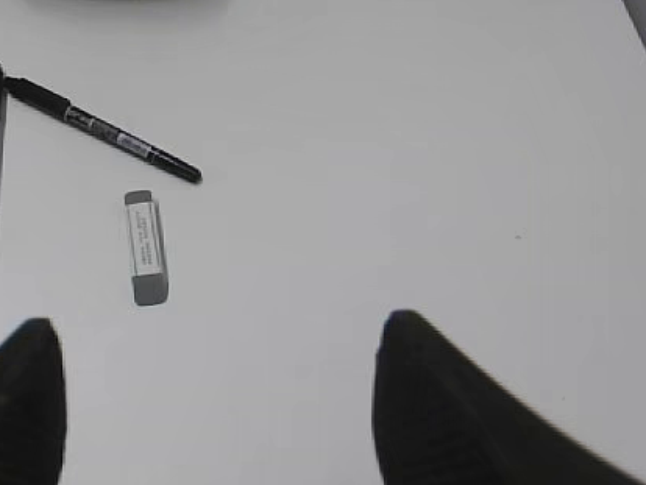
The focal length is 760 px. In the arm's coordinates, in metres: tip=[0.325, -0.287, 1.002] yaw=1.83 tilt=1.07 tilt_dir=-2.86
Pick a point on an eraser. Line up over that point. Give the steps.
Eraser: pixel (150, 270)
Where the gripper would land: below the image
Offset right in the image ≈ -0.040 m
Offset up in the image ≈ 0.155 m
Image right, in the arm's axes = (cos(yaw), sin(yaw)) = (cos(1.83), sin(1.83)) = (-0.256, 0.967)
Image up, in the arm's axes = (-sin(yaw), cos(yaw)) = (-0.967, -0.256)
Move = offset right × image right + offset up × image up = -0.040 × (-0.256, 0.967) + 0.155 × (-0.967, -0.256) = (-0.140, -0.078) m
New position = tip + move = (0.325, -0.287) + (-0.140, -0.078) = (0.185, -0.365) m
Length of the move = √((-0.140)² + (-0.078)²) = 0.160 m
Lined up before the move (within 0.02 m)? 0.160 ≥ 0.02, so no
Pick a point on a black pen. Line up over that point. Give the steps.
Black pen: pixel (25, 91)
Where the gripper would land: below the image
Offset right in the image ≈ -0.120 m
Offset up in the image ≈ 0.287 m
Image right, in the arm's axes = (cos(yaw), sin(yaw)) = (cos(1.83), sin(1.83)) = (-0.256, 0.967)
Image up, in the arm's axes = (-sin(yaw), cos(yaw)) = (-0.967, -0.256)
Move = offset right × image right + offset up × image up = -0.120 × (-0.256, 0.967) + 0.287 × (-0.967, -0.256) = (-0.247, -0.190) m
New position = tip + move = (0.325, -0.287) + (-0.247, -0.190) = (0.078, -0.477) m
Length of the move = √((-0.247)² + (-0.190)²) = 0.312 m
Lined up before the move (within 0.02 m)? 0.312 ≥ 0.02, so no
